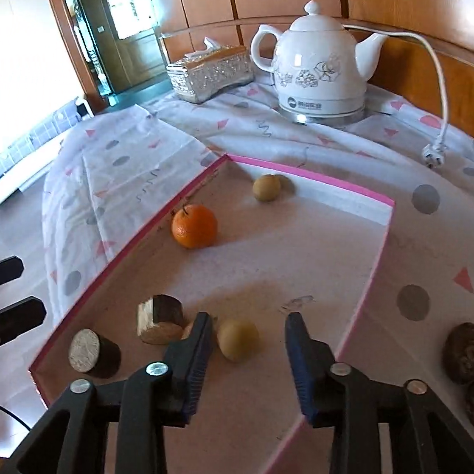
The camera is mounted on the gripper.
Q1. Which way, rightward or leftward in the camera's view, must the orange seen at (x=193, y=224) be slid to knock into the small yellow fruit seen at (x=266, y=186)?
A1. rightward

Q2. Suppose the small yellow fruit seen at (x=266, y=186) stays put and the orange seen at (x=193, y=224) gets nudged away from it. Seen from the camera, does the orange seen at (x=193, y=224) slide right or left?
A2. left

